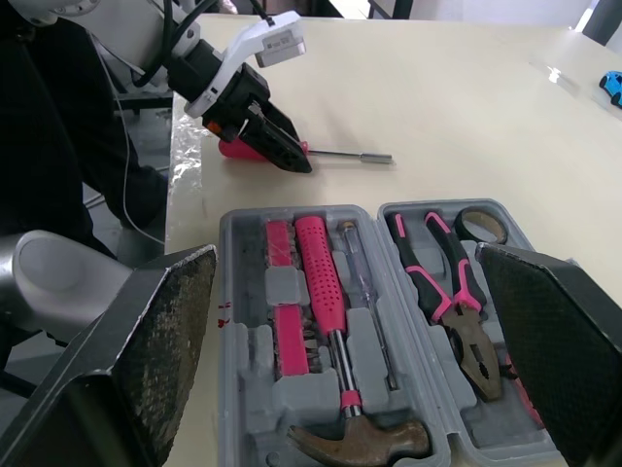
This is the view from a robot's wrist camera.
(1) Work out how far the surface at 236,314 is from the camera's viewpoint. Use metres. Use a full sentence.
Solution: The surface at 236,314 sits 0.249 m from the camera.
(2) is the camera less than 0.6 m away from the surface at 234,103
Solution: yes
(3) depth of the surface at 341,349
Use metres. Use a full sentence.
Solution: Relative to the camera, the surface at 341,349 sits at a depth of 0.233 m.
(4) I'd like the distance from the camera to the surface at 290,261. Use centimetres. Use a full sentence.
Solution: The camera is separated from the surface at 290,261 by 27.5 cm.
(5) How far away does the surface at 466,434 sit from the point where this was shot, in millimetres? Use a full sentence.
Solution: The depth of the surface at 466,434 is 204 mm.
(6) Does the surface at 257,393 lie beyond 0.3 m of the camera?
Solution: no
